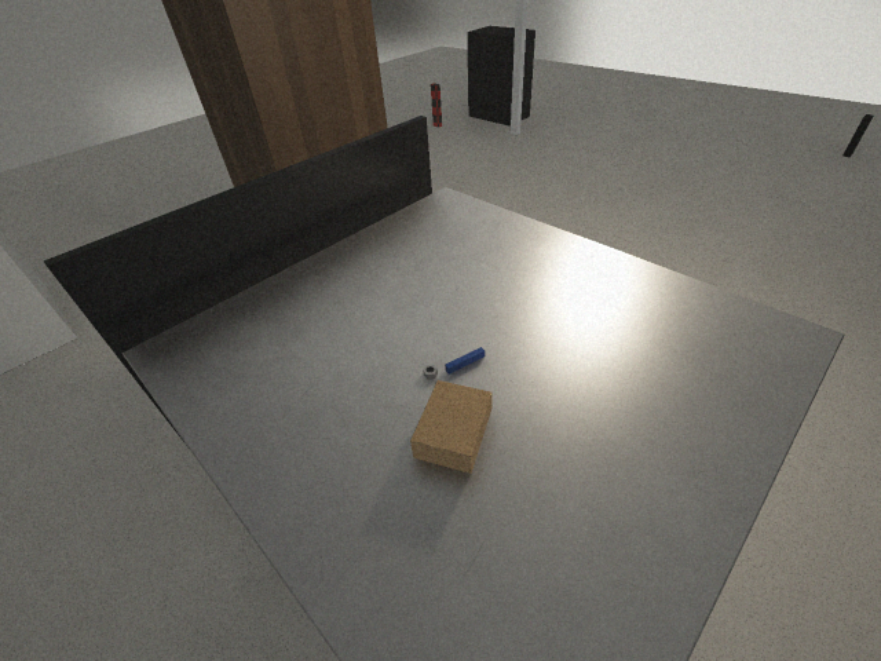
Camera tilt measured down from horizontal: 42 deg
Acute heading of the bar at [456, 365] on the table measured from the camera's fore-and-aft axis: 62 deg
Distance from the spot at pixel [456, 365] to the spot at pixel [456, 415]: 11.5 cm
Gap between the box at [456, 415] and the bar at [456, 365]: 4.6 cm
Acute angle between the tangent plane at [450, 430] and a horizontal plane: 0 deg
